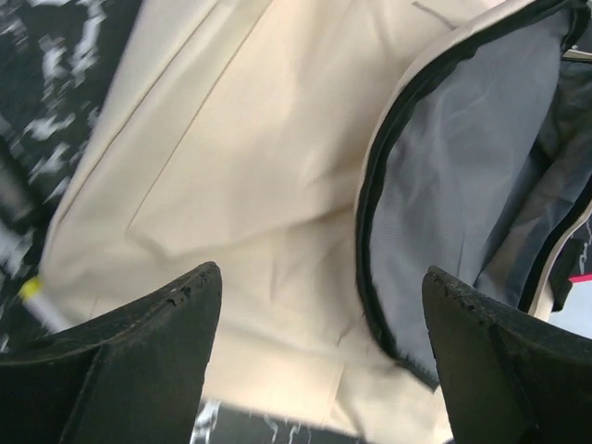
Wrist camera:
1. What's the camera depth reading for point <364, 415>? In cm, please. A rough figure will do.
28 cm
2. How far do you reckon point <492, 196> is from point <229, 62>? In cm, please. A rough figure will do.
18 cm
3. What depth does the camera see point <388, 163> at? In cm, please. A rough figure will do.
20 cm
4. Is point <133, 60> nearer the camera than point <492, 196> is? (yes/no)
yes
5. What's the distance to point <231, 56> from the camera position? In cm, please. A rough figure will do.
21 cm
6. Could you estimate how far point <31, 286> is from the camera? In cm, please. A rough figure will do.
23 cm
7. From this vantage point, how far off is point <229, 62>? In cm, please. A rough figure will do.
21 cm
